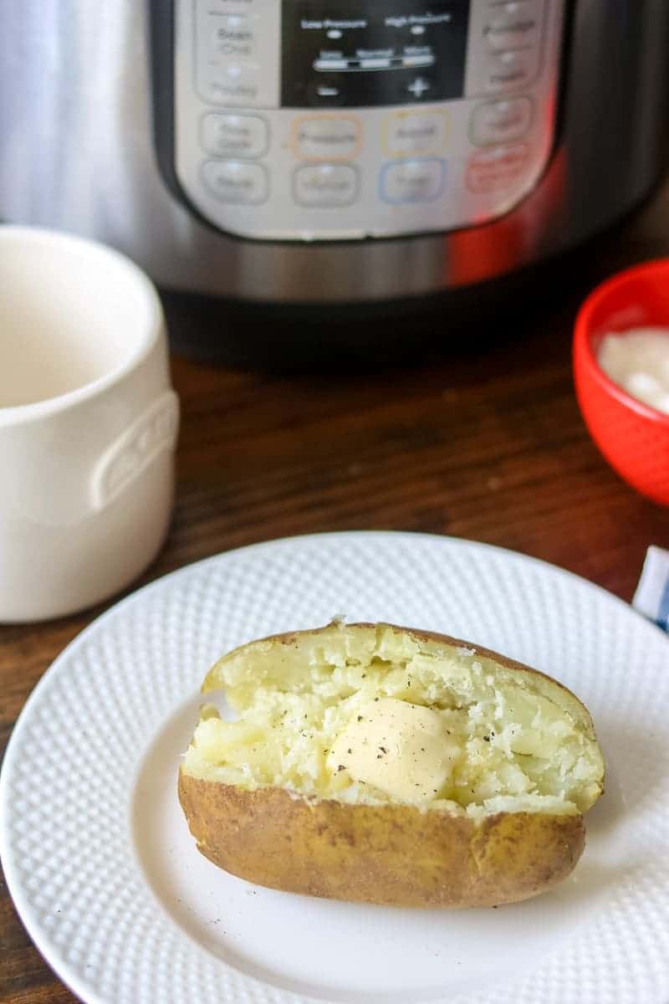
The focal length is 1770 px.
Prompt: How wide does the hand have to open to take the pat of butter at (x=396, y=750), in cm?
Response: 3.3

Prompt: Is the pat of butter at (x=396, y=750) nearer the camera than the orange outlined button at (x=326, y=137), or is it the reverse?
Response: pat of butter

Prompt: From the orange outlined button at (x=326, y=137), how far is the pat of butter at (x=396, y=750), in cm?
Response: 22.0

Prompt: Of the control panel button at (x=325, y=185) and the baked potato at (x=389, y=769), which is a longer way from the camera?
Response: control panel button

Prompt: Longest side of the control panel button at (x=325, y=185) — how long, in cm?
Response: 2.2

